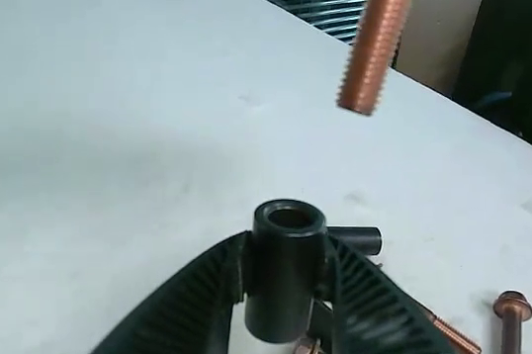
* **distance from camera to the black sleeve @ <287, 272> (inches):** 4
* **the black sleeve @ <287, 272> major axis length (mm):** 39
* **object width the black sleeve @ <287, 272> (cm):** 2
